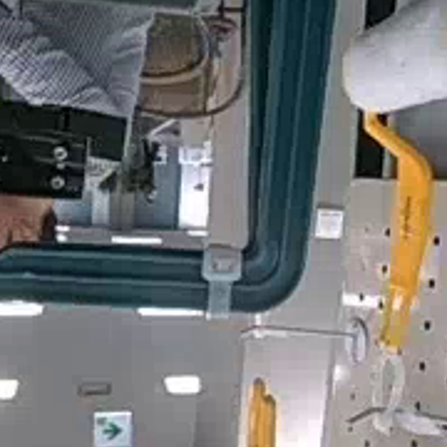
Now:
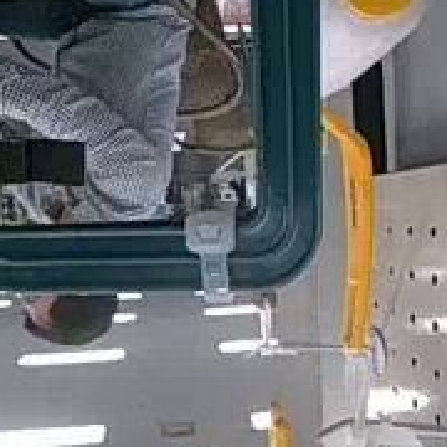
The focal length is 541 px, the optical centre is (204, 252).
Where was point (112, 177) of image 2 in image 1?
hidden
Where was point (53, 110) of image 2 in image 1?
[20, 58]
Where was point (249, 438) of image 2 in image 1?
[165, 401]
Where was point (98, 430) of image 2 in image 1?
[10, 386]
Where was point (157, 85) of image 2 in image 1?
[124, 45]
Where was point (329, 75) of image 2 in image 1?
[405, 99]
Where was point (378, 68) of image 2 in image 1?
hidden
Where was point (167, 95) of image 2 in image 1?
[133, 56]
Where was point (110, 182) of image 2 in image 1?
hidden
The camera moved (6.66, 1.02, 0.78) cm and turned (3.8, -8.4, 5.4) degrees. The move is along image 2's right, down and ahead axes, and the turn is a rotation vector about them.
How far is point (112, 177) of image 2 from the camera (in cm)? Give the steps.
In image 1: hidden, so can't triangulate
Depth ~ 106.0 cm
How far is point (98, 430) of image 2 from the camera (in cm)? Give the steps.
In image 1: (10, 386)
Lens distortion: small
With the camera's turn undone = (10, 386) rotated by (-3.8, 8.4, -5.4) degrees = (107, 433)
Disparity in x = 107 - 98 = 9 px, too small to triangulate
Depth ~ 328.2 cm
